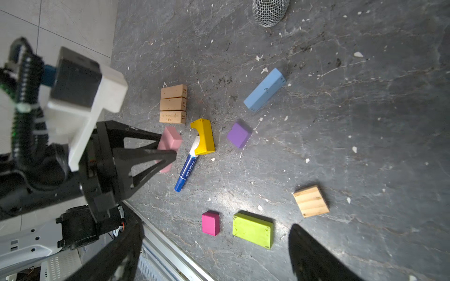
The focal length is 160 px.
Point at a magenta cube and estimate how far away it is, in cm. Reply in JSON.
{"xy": [210, 218], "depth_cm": 28.0}
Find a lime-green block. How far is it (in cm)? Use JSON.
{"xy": [253, 229], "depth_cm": 23.4}
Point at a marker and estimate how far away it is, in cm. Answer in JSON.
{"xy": [191, 160], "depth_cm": 30.9}
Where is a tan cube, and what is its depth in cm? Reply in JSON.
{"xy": [177, 91], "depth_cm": 34.4}
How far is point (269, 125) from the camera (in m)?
0.24
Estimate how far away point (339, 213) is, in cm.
18.9
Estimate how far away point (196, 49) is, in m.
0.34
